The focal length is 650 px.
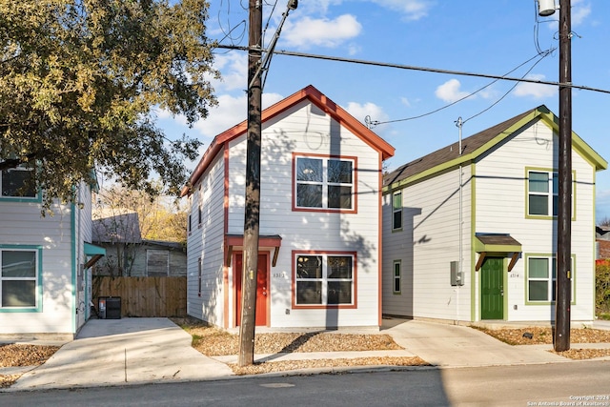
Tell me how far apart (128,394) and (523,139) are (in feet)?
50.2

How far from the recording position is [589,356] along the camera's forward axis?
14.9m

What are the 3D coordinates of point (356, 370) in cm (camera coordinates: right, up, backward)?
(102, -329, -1276)

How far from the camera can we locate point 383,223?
87.2ft

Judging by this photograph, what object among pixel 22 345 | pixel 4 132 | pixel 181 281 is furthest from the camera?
pixel 181 281

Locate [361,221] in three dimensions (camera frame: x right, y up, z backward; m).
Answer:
(1.63, -0.52, -18.59)

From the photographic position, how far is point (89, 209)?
24.7 metres

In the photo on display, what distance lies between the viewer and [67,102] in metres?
11.1

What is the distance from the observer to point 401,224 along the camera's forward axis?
81.9 feet

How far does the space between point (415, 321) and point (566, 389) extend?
1169 cm

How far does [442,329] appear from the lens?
747 inches

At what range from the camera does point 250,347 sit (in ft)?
42.1

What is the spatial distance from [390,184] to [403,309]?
16.3 ft

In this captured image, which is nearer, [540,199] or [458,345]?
[458,345]

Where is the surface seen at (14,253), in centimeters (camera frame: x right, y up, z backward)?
(-773, -132, -1725)

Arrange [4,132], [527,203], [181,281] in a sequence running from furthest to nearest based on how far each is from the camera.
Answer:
[181,281] > [527,203] > [4,132]

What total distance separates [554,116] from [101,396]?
55.1 feet

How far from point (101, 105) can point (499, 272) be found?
1371cm

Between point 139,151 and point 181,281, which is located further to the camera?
point 181,281

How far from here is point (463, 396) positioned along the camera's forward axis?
993cm

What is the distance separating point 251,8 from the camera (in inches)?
509

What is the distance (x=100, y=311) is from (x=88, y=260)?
426 centimetres

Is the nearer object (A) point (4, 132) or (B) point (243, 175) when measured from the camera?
(A) point (4, 132)
